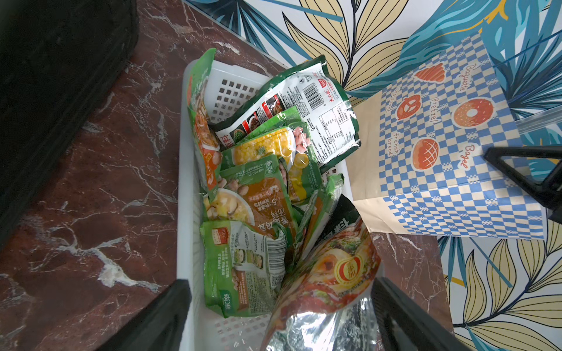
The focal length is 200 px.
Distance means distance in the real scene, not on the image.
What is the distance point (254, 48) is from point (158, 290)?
1.567 feet

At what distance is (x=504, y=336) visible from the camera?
56.4 cm

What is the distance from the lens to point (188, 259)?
18.8cm

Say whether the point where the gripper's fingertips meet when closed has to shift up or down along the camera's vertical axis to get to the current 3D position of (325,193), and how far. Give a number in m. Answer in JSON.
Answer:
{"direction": "up", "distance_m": 0.029}

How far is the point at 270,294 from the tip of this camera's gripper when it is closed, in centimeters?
17.0

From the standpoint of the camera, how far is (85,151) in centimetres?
24.9

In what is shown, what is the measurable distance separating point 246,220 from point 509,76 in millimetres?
745

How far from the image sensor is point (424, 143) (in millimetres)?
293

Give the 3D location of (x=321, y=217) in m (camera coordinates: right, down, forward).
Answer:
(0.049, 0.048, 0.232)

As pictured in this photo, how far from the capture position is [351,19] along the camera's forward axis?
1.378ft

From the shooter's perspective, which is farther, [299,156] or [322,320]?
[299,156]

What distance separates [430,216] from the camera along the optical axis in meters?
0.32

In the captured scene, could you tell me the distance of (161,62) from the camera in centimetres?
33.1

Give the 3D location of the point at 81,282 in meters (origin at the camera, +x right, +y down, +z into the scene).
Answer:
(-0.222, 0.113, 0.218)

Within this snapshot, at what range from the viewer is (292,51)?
49.0 cm

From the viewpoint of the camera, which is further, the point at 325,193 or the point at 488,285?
the point at 488,285

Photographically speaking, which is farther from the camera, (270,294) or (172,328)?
(270,294)

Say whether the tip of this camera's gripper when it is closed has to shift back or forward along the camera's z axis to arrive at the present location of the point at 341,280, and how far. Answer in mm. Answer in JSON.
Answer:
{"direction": "forward", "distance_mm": 56}

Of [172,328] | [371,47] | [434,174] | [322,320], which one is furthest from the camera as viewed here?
[371,47]

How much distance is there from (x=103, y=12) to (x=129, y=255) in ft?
0.83

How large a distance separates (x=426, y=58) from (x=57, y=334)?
2.556 ft

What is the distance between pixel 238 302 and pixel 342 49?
53.8cm

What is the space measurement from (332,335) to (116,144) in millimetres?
324

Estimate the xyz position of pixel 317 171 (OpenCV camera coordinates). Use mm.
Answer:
(60, -5, 319)

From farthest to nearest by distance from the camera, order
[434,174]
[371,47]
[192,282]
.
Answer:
[371,47] → [434,174] → [192,282]

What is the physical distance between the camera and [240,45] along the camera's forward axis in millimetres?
436

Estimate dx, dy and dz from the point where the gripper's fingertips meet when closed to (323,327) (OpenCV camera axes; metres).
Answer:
(0.029, 0.047, 0.038)
